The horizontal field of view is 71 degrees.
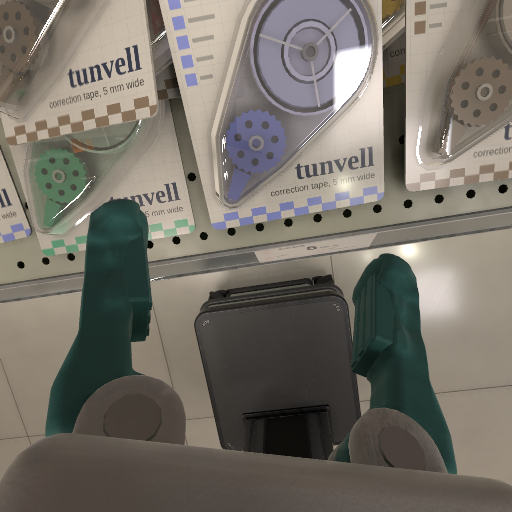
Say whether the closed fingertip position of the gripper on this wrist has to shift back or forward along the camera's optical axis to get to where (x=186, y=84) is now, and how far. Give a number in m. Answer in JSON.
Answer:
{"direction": "forward", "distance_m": 0.042}

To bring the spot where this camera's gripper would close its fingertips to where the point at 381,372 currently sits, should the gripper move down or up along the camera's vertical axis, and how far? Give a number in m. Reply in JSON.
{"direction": "down", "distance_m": 0.031}

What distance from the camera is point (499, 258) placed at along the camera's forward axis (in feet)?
3.580

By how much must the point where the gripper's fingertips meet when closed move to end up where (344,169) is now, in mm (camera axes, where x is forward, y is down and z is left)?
(63, -44, -45)

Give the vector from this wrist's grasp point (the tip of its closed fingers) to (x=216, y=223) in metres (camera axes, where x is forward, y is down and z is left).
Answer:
(0.071, -0.017, 0.022)

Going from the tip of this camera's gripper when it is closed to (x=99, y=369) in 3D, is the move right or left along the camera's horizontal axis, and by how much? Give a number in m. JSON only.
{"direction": "left", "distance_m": 0.031}

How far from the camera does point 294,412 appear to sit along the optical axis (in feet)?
3.174

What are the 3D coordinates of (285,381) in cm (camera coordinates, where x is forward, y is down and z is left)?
(95.8, 33.6, -7.9)

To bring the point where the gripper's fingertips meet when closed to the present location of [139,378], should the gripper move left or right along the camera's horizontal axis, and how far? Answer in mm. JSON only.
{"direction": "left", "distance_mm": 22}

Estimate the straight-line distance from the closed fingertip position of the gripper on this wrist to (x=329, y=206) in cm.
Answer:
8.5

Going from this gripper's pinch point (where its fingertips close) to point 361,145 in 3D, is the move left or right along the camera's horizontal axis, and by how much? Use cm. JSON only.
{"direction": "right", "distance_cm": 5.3}

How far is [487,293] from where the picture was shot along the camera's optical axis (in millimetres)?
1118

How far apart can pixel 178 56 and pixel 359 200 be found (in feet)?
0.373

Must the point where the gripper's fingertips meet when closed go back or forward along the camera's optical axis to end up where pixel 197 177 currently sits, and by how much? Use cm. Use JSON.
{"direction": "forward", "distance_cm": 7.7}

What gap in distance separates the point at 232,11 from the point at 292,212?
0.096 metres

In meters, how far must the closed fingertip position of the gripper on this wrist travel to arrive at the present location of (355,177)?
0.093

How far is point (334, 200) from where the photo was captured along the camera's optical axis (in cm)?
19.3

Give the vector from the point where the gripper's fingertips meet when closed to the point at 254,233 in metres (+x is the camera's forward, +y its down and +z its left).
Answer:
(0.082, -0.012, 0.002)

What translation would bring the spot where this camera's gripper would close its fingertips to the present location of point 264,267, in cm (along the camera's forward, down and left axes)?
(102.0, 3.8, -2.6)

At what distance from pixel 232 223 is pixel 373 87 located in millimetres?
96
